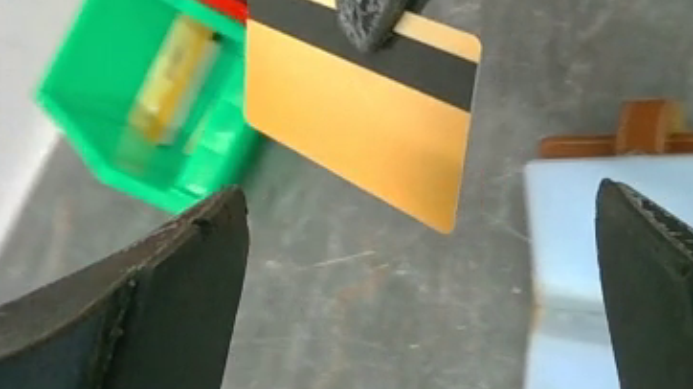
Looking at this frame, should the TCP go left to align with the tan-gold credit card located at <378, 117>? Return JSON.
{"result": true}

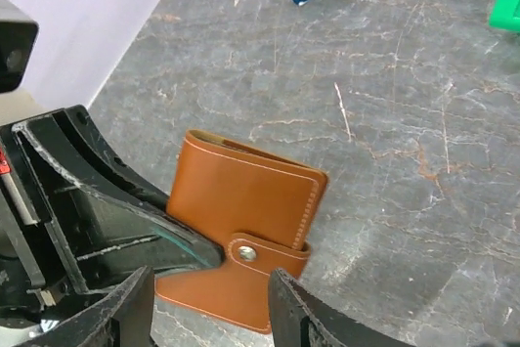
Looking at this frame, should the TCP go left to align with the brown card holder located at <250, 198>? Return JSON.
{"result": false}

